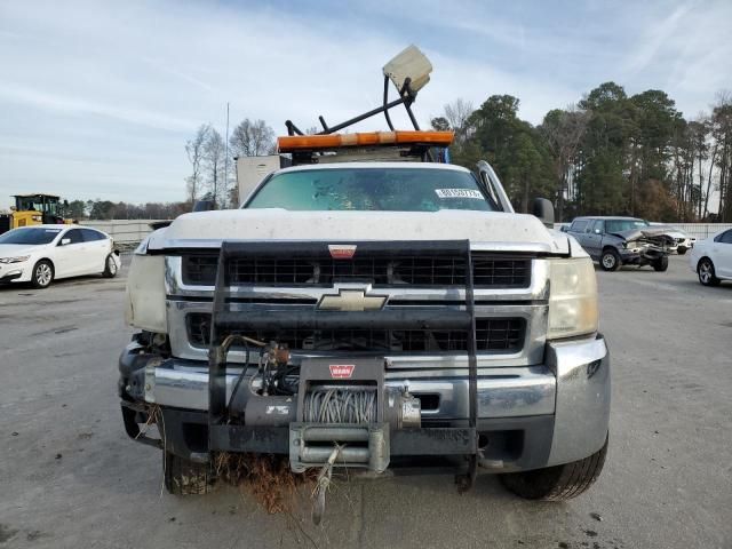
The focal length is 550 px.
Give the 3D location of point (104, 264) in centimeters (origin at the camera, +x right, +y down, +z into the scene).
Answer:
(-688, -26, 1456)

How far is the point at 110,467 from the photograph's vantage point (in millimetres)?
3271

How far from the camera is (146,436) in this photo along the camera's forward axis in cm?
257

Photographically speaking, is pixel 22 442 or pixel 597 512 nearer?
pixel 597 512

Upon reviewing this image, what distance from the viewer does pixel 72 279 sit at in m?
14.8

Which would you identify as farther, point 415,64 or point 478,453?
point 415,64

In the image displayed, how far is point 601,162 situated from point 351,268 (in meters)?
57.3

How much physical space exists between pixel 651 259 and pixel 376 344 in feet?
55.9

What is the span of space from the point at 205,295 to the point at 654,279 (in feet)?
48.5

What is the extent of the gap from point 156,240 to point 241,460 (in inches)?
40.9

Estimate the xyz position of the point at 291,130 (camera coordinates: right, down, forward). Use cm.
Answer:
(-89, -171, 658)

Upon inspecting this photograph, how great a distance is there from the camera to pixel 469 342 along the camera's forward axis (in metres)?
2.18

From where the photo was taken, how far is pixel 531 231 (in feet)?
7.66

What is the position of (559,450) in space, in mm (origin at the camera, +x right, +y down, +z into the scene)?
(796, 721, 2271)

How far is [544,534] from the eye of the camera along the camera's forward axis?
8.42 feet

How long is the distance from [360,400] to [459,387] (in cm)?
40

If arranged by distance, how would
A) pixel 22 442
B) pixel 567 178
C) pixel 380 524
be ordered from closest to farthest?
pixel 380 524 → pixel 22 442 → pixel 567 178

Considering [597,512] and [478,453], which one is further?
[597,512]

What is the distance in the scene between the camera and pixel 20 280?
11953 millimetres

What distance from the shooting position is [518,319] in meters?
2.35

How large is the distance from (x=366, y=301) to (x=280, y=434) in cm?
62

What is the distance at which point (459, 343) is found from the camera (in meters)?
2.38

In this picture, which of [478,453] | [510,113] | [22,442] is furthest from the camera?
[510,113]
